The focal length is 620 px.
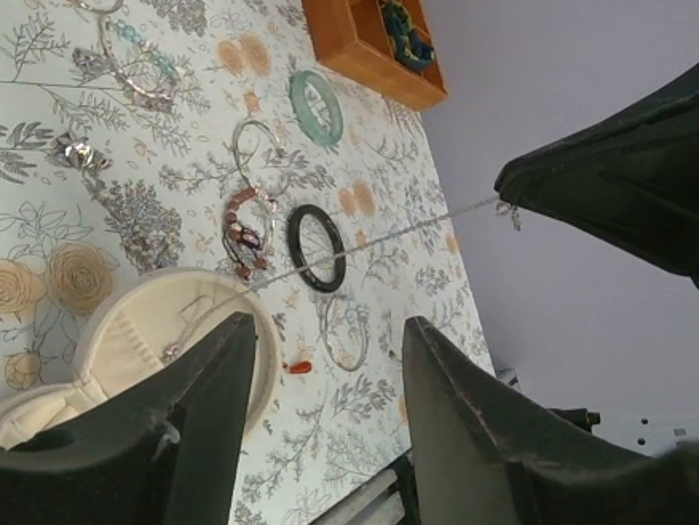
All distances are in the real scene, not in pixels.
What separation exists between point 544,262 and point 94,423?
0.84 meters

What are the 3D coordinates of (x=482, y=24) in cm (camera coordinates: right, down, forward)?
(19.0, -34.0, 88.0)

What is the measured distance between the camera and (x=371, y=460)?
515mm

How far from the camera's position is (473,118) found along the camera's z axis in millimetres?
893

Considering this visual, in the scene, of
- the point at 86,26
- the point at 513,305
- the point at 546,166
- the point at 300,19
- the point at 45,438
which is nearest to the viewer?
the point at 45,438

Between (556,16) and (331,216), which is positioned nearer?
(331,216)

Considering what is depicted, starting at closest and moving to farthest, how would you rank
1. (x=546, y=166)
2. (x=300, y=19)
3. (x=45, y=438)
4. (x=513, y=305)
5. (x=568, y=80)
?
(x=45, y=438) < (x=546, y=166) < (x=300, y=19) < (x=568, y=80) < (x=513, y=305)

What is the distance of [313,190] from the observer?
0.55m

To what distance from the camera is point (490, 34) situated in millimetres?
876

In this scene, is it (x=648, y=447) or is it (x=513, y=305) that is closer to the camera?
(x=648, y=447)

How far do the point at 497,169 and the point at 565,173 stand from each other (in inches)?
26.61

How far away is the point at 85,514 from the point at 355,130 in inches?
24.97

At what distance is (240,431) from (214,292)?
0.607 feet

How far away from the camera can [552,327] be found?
0.87 metres

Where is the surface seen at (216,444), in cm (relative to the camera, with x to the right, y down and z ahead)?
(-2.3, 3.1, 10.8)

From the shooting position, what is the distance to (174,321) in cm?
30.3

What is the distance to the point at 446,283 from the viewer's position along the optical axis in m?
0.77

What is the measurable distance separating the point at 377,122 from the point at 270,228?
0.30 m

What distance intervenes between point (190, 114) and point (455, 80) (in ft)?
1.84

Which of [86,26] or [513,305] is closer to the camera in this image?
[86,26]

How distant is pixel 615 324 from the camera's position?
32.72 inches

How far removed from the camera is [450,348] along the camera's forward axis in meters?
0.12

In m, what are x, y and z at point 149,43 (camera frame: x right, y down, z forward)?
(-0.136, -0.149, 0.415)
